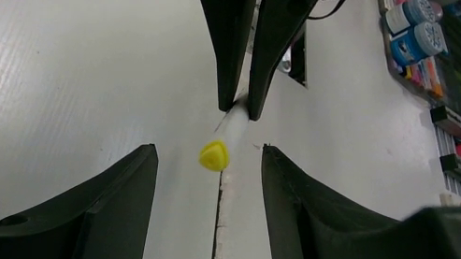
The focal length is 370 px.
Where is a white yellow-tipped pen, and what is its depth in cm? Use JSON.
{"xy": [217, 152], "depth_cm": 14.9}
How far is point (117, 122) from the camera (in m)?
0.329
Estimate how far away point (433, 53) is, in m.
0.669
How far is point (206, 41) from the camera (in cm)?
43.4
